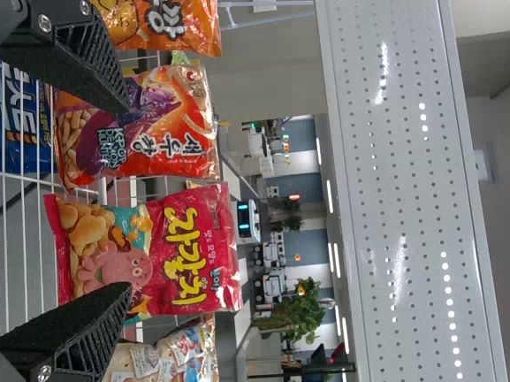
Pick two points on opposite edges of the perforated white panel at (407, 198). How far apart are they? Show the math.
Actual size ~ 19.7 cm
Opposite edges: (334, 209), (479, 188)
Size in the image = sqrt((479 - 334)**2 + (209 - 188)**2) = 147 px
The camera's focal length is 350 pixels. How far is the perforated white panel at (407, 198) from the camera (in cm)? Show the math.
Depth = focal length * actual size / size in the image = 350 * 19.7 / 147 = 46.9 cm
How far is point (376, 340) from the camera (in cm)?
45.7
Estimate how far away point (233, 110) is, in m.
2.220
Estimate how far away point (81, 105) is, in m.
0.412
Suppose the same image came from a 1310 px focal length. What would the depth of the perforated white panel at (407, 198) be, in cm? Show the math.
Depth = focal length * actual size / size in the image = 1310 * 19.7 / 147 = 175.6 cm
